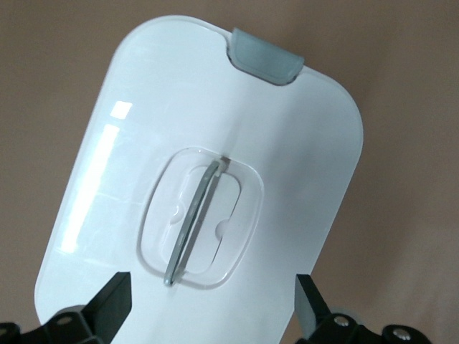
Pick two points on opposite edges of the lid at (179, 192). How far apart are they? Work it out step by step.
Actual span ≈ 24.7 cm
Opposite edges: (78, 156), (323, 245)
Span in the image = √((323 − 78)² + (245 − 156)²) = 261 px
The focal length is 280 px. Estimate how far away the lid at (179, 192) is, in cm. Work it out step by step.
Depth = focal length × actual span ÷ span in the image = 280 × 24.7 ÷ 261 = 26.5 cm
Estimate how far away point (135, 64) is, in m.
0.244
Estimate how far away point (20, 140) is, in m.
0.367
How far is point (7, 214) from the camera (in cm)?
37.7
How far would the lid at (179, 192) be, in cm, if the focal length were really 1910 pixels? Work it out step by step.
Depth = focal length × actual span ÷ span in the image = 1910 × 24.7 ÷ 261 = 180.8 cm
